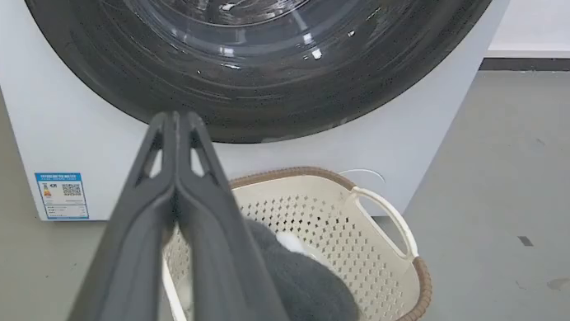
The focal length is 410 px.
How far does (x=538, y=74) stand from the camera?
4.234 feet

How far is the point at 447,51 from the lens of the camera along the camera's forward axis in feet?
1.607

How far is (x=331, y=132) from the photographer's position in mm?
594

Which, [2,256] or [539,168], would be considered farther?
[539,168]

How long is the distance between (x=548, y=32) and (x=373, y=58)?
98.1 cm

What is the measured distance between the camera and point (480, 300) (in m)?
0.710

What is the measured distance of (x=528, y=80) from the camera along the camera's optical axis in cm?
126.1

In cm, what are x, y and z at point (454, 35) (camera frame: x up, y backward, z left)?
(13.8, -47.6, -18.2)

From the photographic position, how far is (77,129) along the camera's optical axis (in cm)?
49.4

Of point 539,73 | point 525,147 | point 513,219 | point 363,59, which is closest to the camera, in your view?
point 363,59

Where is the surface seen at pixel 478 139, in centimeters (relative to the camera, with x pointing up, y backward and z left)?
(5.3, -101.7, -42.1)

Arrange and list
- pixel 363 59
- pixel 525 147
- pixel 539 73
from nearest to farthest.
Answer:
pixel 363 59, pixel 525 147, pixel 539 73

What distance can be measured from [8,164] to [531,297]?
93.4 centimetres

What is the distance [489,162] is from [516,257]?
238 millimetres

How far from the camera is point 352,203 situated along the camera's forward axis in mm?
622

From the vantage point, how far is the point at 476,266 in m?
0.759

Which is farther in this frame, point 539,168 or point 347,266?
point 539,168

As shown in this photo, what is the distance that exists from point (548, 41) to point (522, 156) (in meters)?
0.458

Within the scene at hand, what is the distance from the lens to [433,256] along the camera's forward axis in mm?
757

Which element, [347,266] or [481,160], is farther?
[481,160]

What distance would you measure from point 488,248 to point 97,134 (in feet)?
2.202

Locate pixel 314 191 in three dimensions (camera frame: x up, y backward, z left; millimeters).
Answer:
(-44, -638, -39)

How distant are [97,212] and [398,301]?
43.8 centimetres
